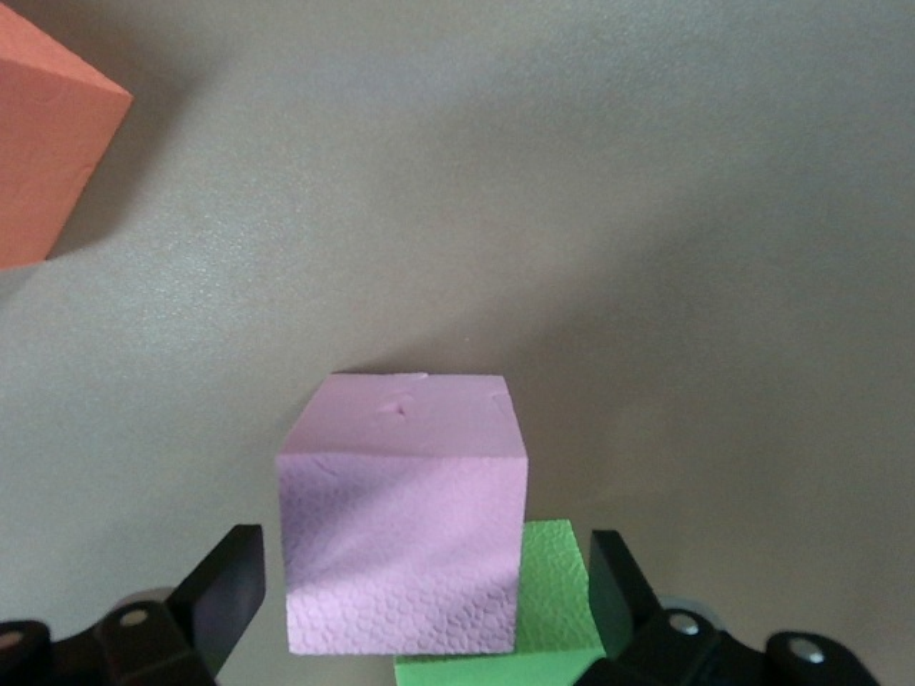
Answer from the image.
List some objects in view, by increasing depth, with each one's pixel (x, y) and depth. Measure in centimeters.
1. purple foam cube: [402, 496]; 13.5 cm
2. orange foam cube: [59, 116]; 14.0 cm
3. green foam cube: [556, 633]; 16.0 cm

